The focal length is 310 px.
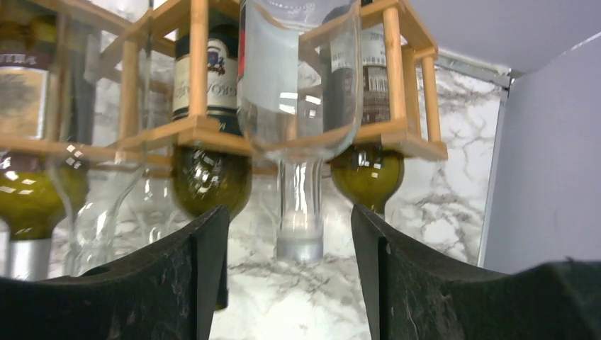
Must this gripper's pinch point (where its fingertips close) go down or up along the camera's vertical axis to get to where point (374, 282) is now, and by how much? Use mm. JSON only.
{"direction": "down", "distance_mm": 18}

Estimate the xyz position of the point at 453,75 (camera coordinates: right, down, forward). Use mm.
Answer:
(256, -164, 517)

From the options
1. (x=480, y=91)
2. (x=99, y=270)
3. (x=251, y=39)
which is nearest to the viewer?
(x=99, y=270)

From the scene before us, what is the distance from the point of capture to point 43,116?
247mm

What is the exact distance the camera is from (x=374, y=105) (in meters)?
0.283

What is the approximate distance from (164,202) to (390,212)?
329 mm

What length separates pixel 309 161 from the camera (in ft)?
0.713

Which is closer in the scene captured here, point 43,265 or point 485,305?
point 485,305

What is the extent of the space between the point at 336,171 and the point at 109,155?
200 millimetres

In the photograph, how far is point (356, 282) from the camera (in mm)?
445

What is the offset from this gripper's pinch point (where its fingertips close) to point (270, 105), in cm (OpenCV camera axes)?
(-1.6, -6.4, 5.7)

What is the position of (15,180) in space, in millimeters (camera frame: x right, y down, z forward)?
(-223, 6, 237)

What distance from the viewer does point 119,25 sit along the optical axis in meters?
0.241

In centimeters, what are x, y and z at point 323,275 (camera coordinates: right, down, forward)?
(3.1, 14.8, 44.1)

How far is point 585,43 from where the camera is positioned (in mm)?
448

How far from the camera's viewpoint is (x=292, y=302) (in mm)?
430

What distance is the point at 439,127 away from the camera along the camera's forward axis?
314mm

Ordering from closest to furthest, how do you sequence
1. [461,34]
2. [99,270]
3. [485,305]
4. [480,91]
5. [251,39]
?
[485,305], [99,270], [251,39], [461,34], [480,91]

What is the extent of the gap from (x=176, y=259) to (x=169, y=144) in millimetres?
172

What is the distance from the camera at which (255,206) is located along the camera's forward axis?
0.440 meters

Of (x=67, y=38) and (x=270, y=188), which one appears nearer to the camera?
(x=67, y=38)

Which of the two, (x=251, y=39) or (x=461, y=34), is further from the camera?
(x=461, y=34)

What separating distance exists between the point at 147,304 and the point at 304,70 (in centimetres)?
17.6

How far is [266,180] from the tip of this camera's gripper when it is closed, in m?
0.302

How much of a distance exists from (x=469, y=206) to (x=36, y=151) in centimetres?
53.7

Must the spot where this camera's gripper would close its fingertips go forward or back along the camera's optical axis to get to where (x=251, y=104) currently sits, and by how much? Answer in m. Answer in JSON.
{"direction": "forward", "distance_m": 0.060}

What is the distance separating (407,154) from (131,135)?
0.787 feet
